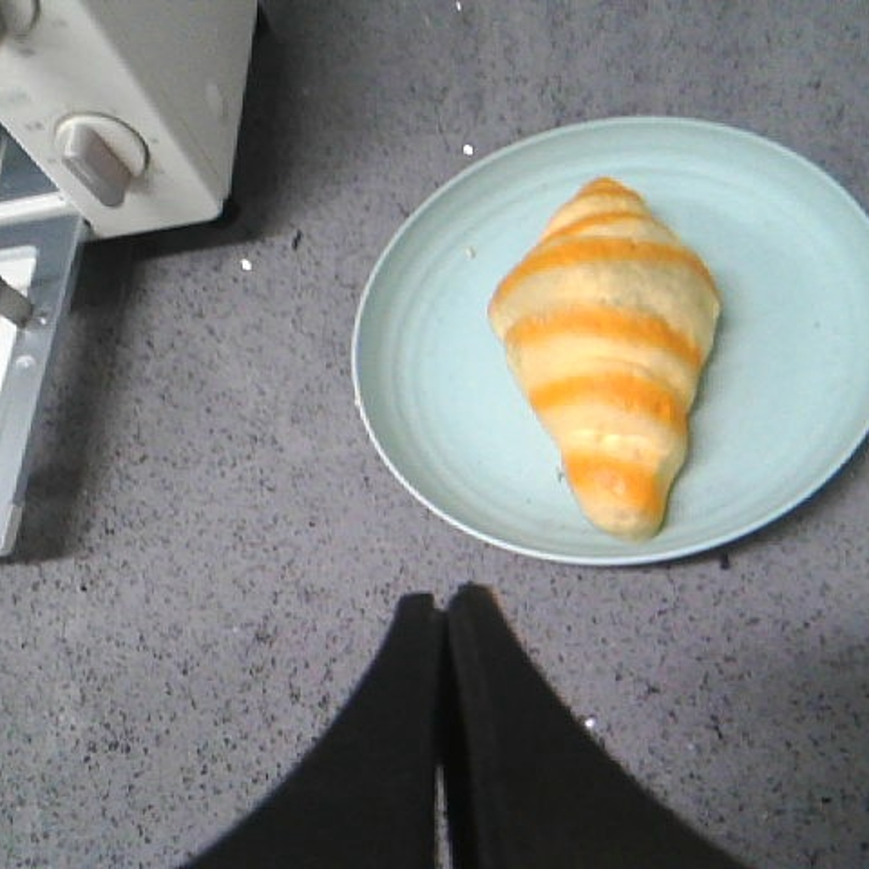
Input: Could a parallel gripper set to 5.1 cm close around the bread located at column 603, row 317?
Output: no
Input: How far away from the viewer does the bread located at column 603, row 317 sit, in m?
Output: 0.305 m
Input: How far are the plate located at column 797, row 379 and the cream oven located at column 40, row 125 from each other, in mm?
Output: 307 mm
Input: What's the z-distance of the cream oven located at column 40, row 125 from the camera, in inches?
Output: 14.1 in
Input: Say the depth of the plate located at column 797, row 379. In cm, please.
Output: 32.3 cm
